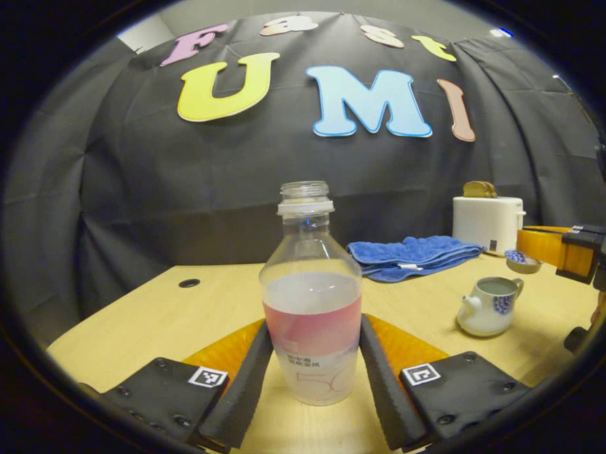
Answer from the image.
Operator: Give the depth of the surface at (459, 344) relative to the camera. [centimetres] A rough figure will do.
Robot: That's 16 centimetres.
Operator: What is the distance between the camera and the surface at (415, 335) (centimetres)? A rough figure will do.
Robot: Depth: 21 centimetres.
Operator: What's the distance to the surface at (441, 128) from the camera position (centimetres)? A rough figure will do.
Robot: Estimated at 54 centimetres.
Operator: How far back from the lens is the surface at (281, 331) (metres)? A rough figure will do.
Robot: I'd estimate 0.11 metres.
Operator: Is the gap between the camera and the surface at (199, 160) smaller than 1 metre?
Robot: Yes
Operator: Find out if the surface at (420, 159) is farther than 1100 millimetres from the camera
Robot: No
